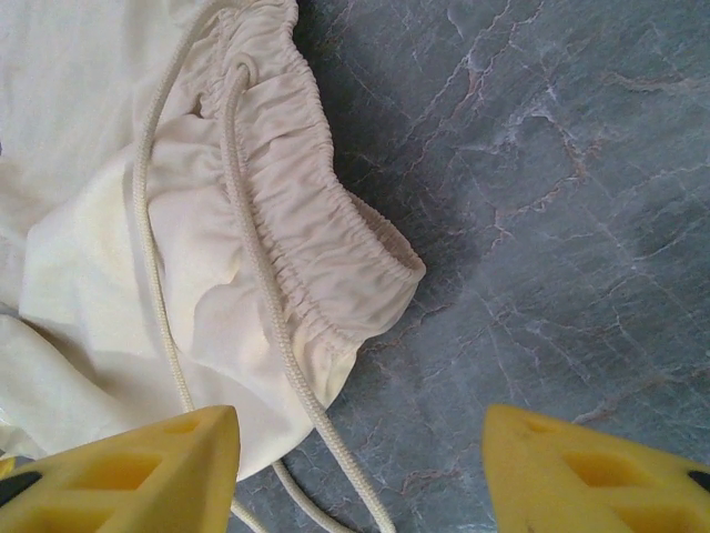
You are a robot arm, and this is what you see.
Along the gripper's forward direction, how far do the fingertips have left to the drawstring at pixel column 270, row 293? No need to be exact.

6 cm

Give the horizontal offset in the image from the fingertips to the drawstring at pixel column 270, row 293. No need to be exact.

3 cm left

